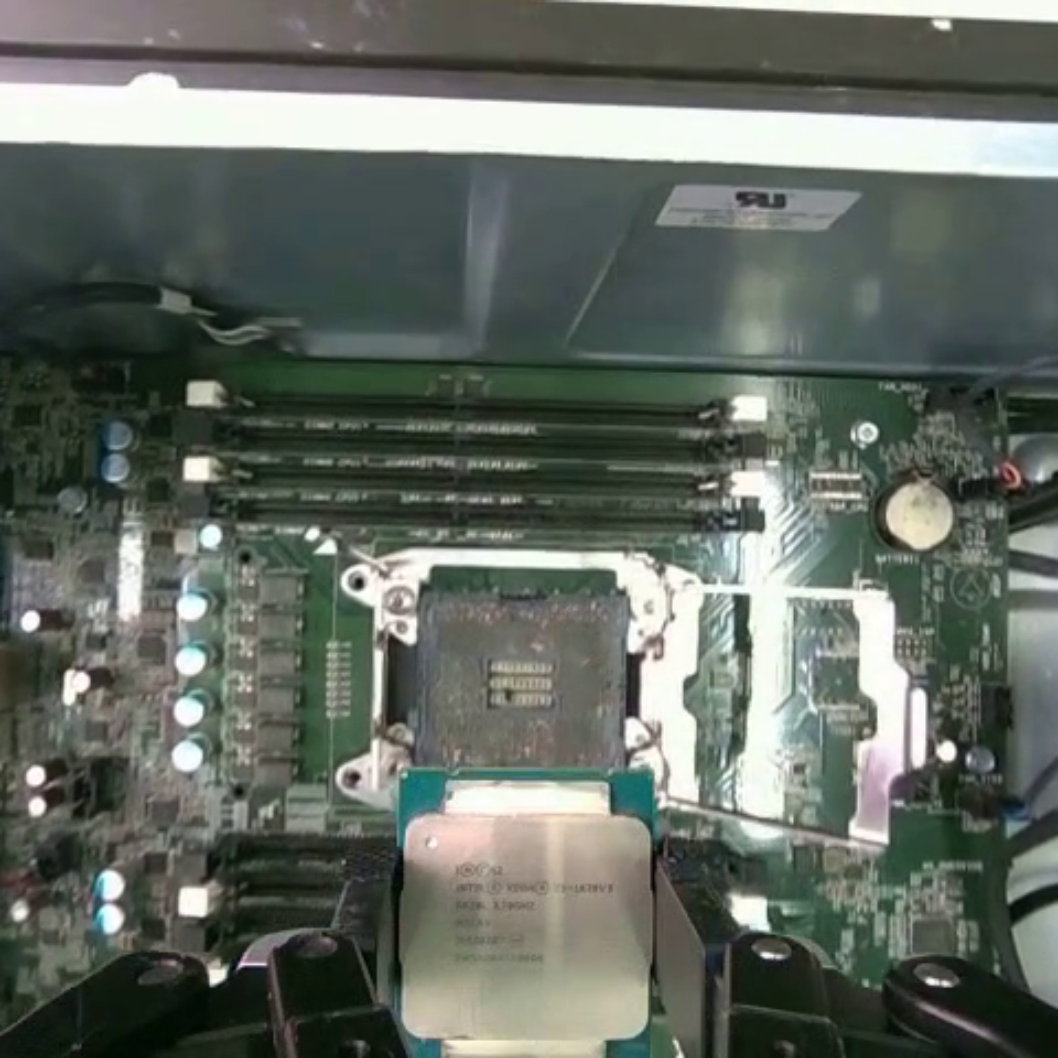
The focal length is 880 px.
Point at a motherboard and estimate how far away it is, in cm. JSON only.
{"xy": [829, 571], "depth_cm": 25.4}
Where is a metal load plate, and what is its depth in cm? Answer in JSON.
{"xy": [810, 693], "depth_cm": 25.3}
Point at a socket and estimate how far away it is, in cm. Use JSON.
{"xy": [510, 673], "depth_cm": 24.8}
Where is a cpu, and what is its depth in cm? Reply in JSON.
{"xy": [525, 913], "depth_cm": 14.9}
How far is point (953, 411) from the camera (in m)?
0.26
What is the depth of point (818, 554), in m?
0.25
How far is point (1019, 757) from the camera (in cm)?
26.5
